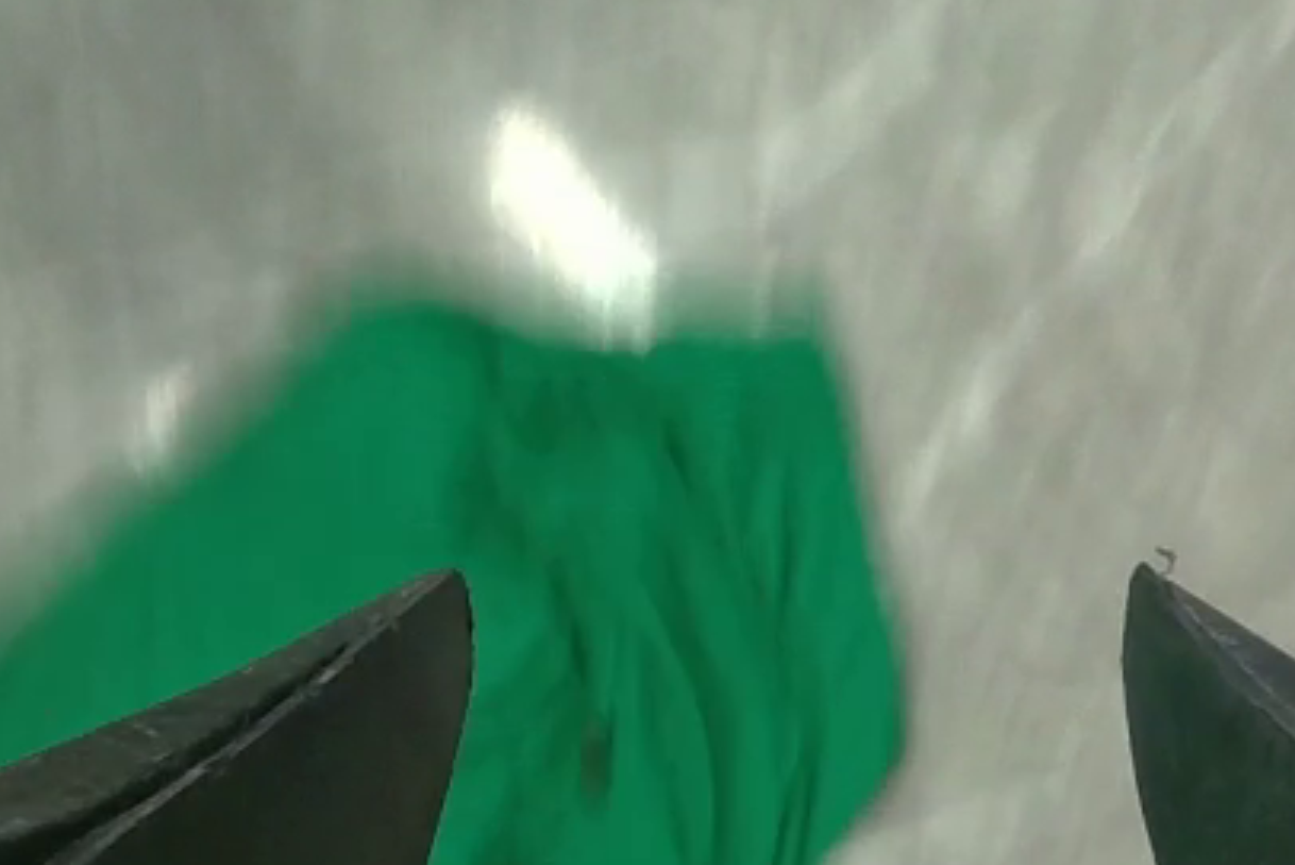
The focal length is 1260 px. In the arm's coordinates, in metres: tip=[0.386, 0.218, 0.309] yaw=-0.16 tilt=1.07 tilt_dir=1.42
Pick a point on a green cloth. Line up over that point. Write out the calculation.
Green cloth: at (687, 700)
Spot straight below the gripper: (836, 660)
Gap right in the picture ≈ -0.049 m
Gap up in the picture ≈ -0.014 m
Picture right, in the arm's axes = (cos(yaw), sin(yaw)) = (cos(-0.16), sin(-0.16)) = (0.987, -0.159)
Picture up, in the arm's axes = (-sin(yaw), cos(yaw)) = (0.159, 0.987)
Move = gap right × picture right + gap up × picture up = -0.049 × (0.987, -0.159) + (-0.014) × (0.159, 0.987) = (-0.051, -0.006) m
Goal = tip + move = (0.386, 0.218) + (-0.051, -0.006) = (0.335, 0.212) m
Length of the move = √((-0.051)² + (-0.006)²) = 0.051 m
Lined up before moving (within 0.02 m)? 0.051 ≥ 0.02, so no
